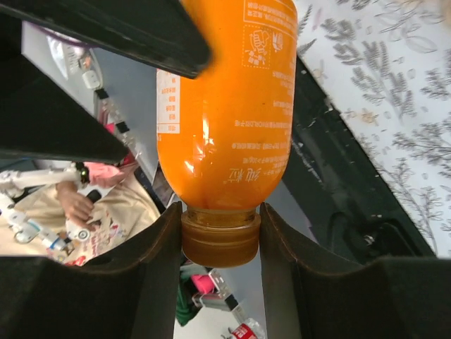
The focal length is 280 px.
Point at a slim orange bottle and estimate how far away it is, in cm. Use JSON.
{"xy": [224, 120], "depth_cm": 10.3}
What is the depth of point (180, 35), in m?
0.090
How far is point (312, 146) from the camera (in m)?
0.309
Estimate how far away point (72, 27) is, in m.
0.072
